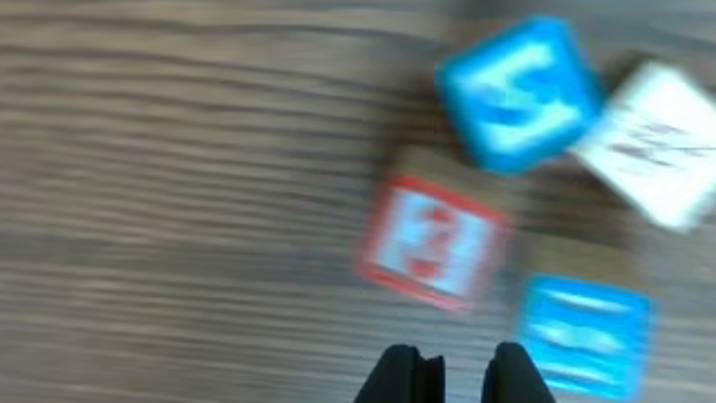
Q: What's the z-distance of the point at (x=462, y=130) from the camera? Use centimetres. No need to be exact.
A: 20
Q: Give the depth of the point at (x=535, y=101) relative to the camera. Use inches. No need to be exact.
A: 7
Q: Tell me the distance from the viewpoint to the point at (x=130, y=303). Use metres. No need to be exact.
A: 0.24
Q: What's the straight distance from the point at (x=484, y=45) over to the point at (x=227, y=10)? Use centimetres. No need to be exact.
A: 8
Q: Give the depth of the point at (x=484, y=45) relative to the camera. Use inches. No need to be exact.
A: 7
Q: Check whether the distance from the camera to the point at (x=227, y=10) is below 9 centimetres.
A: Nope
